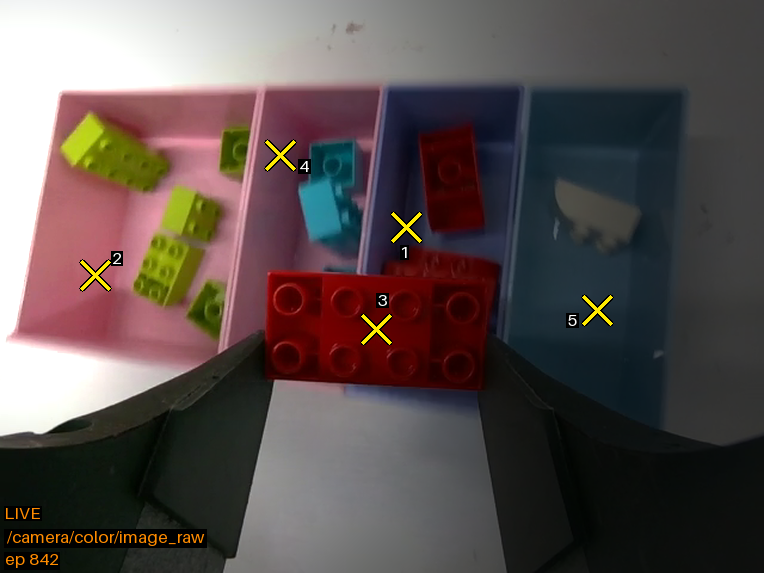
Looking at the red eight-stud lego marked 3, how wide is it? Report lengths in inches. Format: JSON {"result_in": 1.2}
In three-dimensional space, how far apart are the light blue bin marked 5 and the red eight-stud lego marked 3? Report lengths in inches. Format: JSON {"result_in": 7.7}
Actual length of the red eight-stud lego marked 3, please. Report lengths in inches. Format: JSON {"result_in": 2.5}
